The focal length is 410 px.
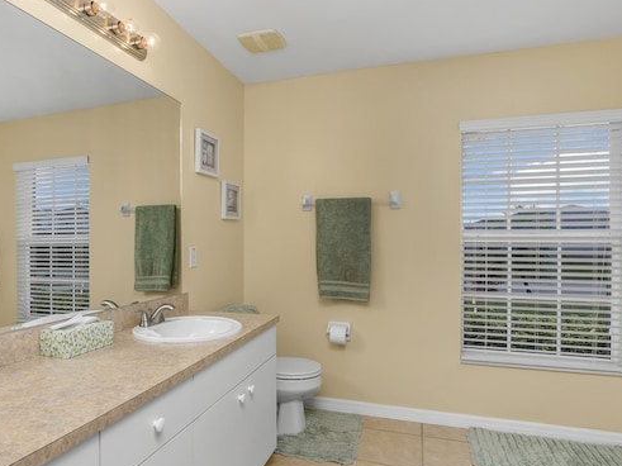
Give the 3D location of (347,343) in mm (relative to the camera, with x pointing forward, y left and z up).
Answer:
(3003, -256, -797)

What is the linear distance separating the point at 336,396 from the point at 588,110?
2.46m

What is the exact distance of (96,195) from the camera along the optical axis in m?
1.69

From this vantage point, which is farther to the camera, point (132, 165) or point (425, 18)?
point (425, 18)

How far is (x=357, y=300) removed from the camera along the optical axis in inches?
115

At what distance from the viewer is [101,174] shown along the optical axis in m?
1.71

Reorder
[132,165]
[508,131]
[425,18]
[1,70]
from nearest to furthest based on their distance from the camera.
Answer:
[1,70] → [132,165] → [425,18] → [508,131]

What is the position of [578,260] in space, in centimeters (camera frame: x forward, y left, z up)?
(270, -163, -17)

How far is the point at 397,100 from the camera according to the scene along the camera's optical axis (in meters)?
2.93

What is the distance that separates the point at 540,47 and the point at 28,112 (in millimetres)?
2855

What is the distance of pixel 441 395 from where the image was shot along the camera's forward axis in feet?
9.38

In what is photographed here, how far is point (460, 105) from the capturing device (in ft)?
9.30

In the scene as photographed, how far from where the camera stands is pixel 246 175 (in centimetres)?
318

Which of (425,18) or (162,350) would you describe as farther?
(425,18)

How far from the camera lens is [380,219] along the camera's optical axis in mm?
2942

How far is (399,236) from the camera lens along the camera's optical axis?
292 cm

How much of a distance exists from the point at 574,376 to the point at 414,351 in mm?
932

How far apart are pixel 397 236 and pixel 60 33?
7.31 ft

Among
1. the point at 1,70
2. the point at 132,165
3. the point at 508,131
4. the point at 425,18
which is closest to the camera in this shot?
the point at 1,70

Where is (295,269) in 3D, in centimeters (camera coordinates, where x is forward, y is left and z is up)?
(309, 12, -27)

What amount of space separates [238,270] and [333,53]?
1.64 m

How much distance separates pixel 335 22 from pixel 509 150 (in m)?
1.38
